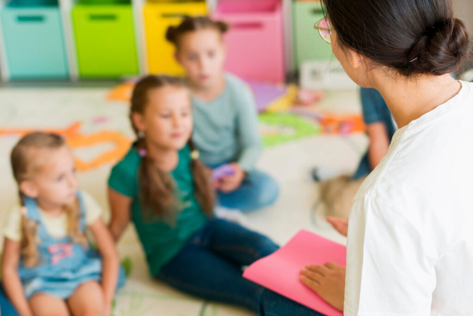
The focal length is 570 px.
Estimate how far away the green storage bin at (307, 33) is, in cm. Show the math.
Opposite edges: (299, 0), (313, 60)
Real size ≈ 31.0 cm
Apparent size = sqrt((313 - 299)^2 + (60 - 0)^2) = 62 px
Distance from the camera = focal length * real size / apparent size = 570 * 31.0 / 62 = 285.0 cm
